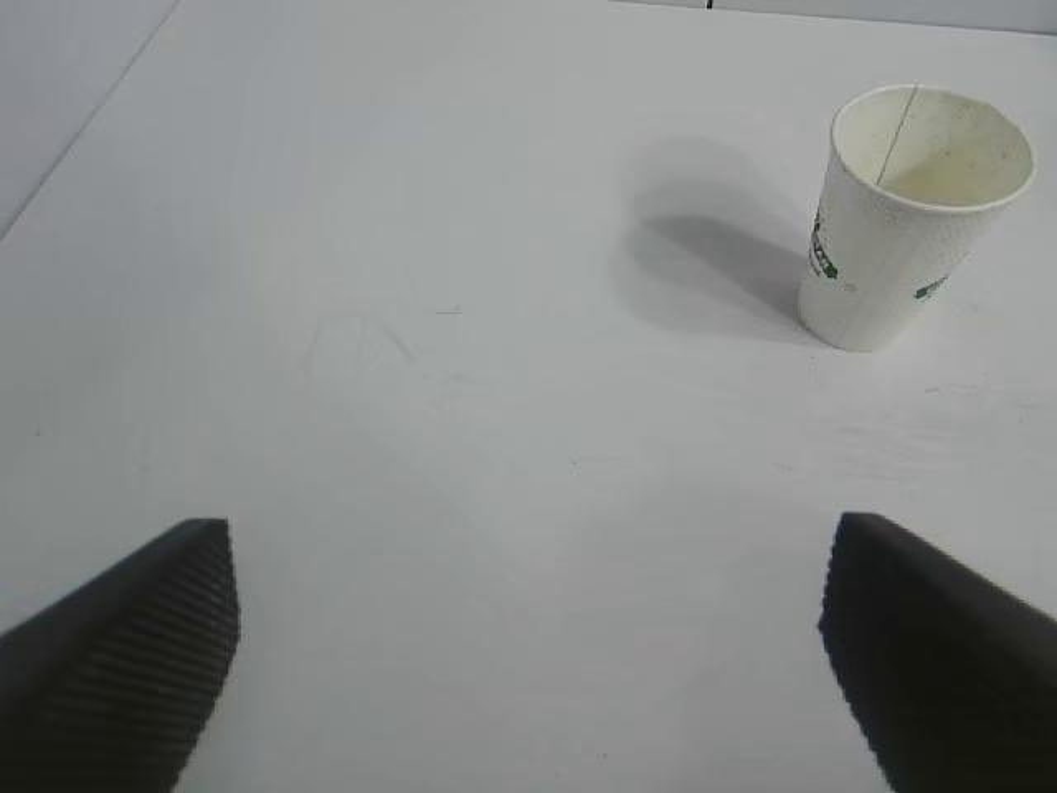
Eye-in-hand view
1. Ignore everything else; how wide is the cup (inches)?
Roughly 3.0 inches.
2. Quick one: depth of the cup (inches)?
Roughly 17.1 inches.
